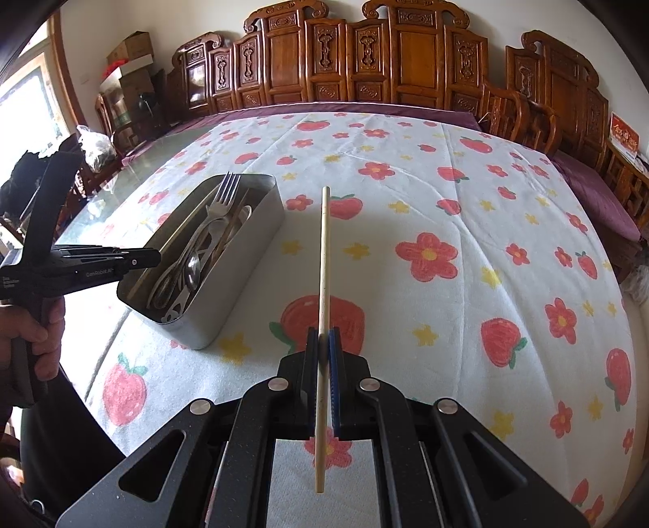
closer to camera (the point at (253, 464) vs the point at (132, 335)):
the point at (253, 464)
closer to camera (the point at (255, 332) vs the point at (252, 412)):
the point at (252, 412)
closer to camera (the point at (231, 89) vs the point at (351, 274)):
the point at (351, 274)
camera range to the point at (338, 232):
0.281 m
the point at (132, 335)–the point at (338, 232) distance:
0.274 m
